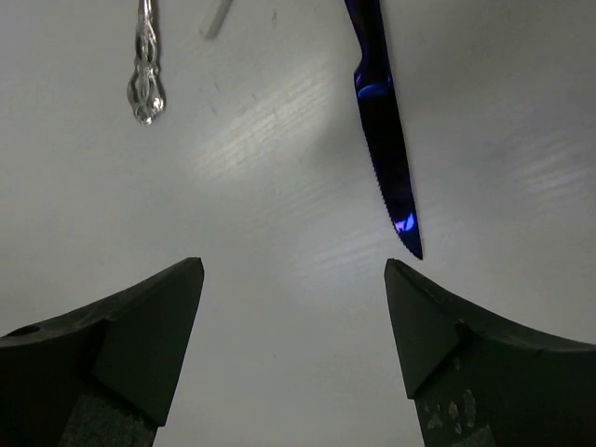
Operator: Let me know the depth of the glossy dark knife at (382, 140).
Robot: Estimated at 19.8 centimetres.
Operator: Let me know the depth of the thin pale stick at (216, 19).
Robot: Estimated at 19.5 centimetres.
Operator: Let me know the depth of pixel (115, 128).
Robot: Estimated at 24.5 centimetres.
Operator: Let me know the depth of pixel (549, 179).
Robot: Estimated at 18.7 centimetres.
Operator: Let me know the depth of pixel (297, 77).
Robot: Estimated at 19.8 centimetres.
